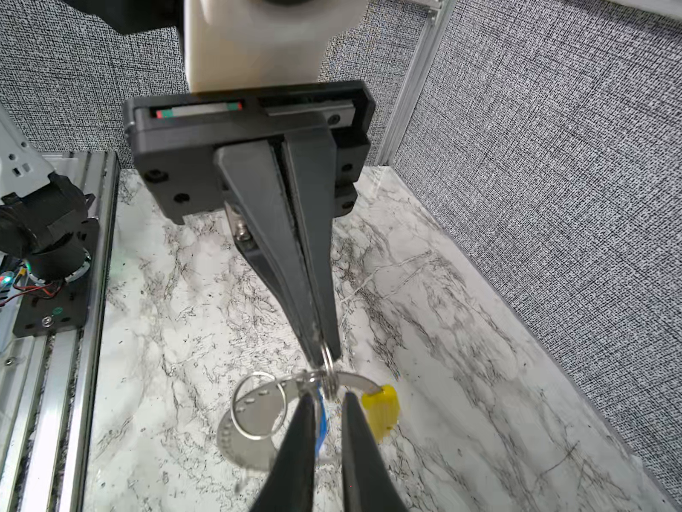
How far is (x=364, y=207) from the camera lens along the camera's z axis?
28.44 inches

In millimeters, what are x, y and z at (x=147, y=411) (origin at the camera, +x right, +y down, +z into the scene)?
(-231, 173, 338)

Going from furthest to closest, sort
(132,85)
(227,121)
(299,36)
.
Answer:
(132,85), (227,121), (299,36)

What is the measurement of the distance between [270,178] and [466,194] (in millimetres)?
714

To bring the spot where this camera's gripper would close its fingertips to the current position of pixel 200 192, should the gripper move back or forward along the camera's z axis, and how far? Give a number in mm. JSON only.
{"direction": "forward", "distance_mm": 28}

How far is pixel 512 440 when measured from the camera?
17.26 inches

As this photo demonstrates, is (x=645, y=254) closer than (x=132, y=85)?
Yes

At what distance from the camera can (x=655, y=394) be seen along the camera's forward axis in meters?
0.48

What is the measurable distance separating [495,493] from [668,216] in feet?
1.46

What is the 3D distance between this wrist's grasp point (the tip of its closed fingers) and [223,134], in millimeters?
95

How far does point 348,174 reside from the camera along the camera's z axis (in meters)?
0.15

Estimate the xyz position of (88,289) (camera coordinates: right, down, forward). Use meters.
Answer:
(-0.362, 0.045, 0.398)

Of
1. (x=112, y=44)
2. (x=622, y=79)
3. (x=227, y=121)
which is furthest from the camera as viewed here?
(x=112, y=44)

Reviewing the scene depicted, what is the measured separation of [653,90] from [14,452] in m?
0.90

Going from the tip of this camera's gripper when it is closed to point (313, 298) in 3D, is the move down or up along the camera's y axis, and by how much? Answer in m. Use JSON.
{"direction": "up", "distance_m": 0.033}

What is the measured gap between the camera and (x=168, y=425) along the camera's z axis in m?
0.34

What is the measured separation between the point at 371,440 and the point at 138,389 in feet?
1.29

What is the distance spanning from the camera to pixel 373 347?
0.47 m

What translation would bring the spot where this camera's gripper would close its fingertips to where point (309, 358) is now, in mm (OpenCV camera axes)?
(-7, -12, 11)

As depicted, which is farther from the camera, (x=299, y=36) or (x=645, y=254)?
(x=645, y=254)

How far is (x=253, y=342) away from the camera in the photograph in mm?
425

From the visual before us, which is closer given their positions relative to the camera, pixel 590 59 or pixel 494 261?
pixel 590 59

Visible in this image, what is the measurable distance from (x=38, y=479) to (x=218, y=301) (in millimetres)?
245

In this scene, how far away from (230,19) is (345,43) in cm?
73.7

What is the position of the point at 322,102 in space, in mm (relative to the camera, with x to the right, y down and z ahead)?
(-8, -63, 123)

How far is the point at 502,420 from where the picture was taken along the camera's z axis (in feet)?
1.49

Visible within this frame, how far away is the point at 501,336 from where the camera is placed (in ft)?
1.84
